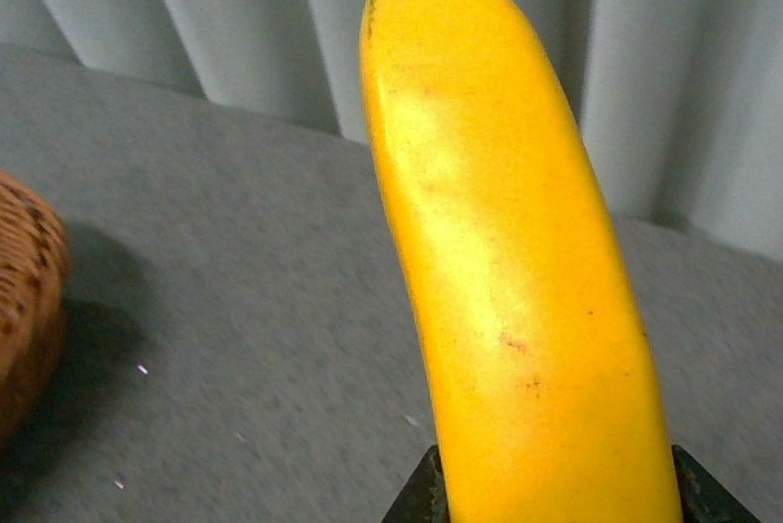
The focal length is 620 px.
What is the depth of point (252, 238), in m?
0.424
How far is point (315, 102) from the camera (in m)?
0.516
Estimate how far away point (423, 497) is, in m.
0.080
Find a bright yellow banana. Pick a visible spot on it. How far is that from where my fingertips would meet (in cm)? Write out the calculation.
Where the fingertips would meet: pixel (533, 460), depth ≈ 10.0 cm
Bright yellow banana: pixel (515, 346), depth ≈ 7.7 cm
Ahead = object depth - fingertip depth = 7.7 - 10.0 = -2.3 cm
Right of the fingertips ≈ -0.4 cm
Down from the fingertips ≈ -1.9 cm
Straight-line distance = √(ahead² + right² + down²) = √((-2.3)² + (-0.4)² + (-1.9)²) = 3.0 cm
